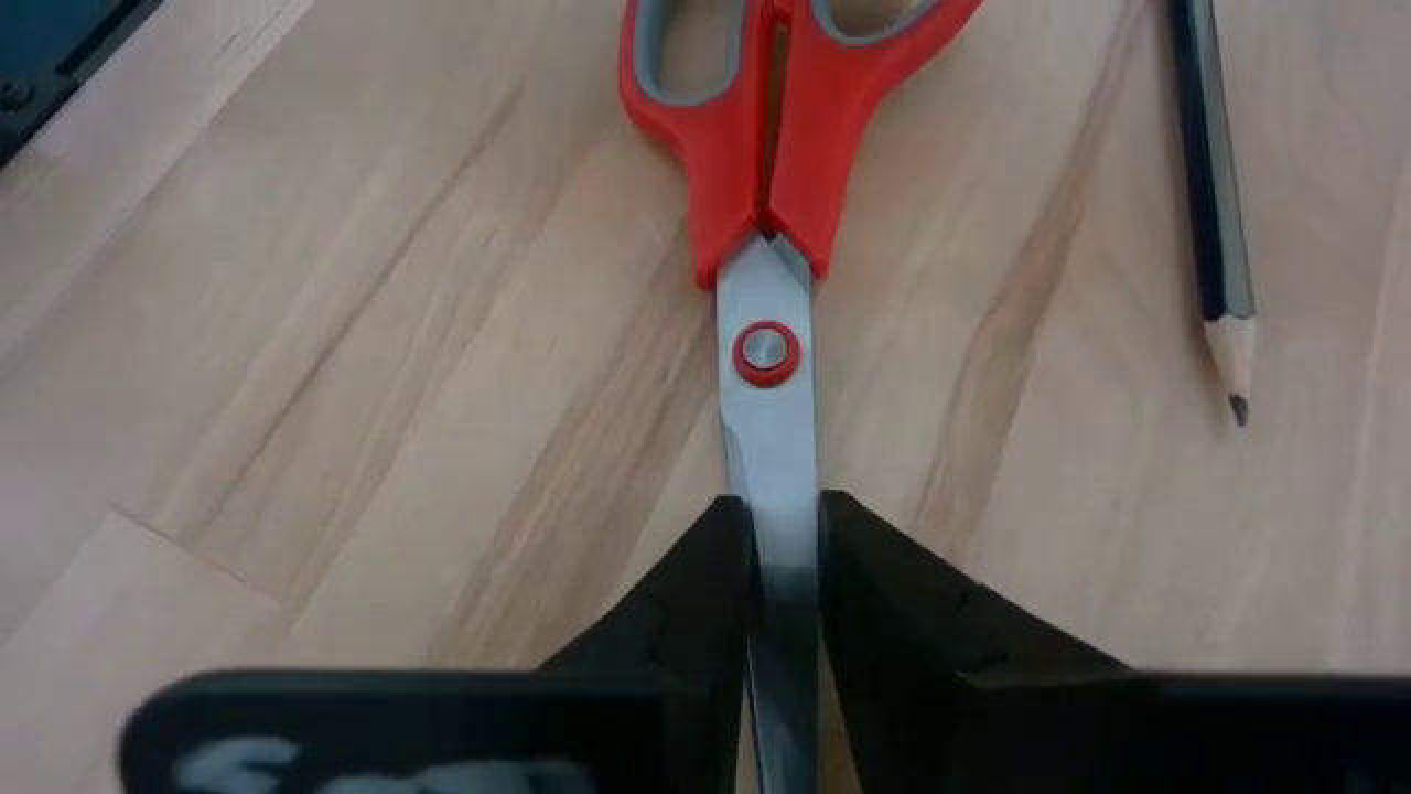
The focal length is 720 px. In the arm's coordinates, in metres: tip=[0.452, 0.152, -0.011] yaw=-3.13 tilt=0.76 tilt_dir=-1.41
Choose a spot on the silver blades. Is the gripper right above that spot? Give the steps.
Silver blades: pixel (770, 477)
Where the gripper would land: (776, 521)
Error right in the picture ~ 0.000 m
Error up in the picture ~ 0.004 m
Picture right, in the arm's axes = (cos(yaw), sin(yaw)) = (cos(-3.13), sin(-3.13)) = (-1.000, -0.012)
Picture up, in the arm's axes = (-sin(yaw), cos(yaw)) = (0.012, -1.000)
Move = error right * picture right + error up * picture up = 0.000 * (-1.000, -0.012) + 0.004 * (0.012, -1.000) = (0.000, -0.004) m
New position = tip + move = (0.452, 0.152) + (0.000, -0.004) = (0.452, 0.148) m
Distance to move = sqrt(0.000**2 + (-0.004)**2) = 0.004 m
Lined up (within 0.02 m)? 0.004 < 0.02, so yes
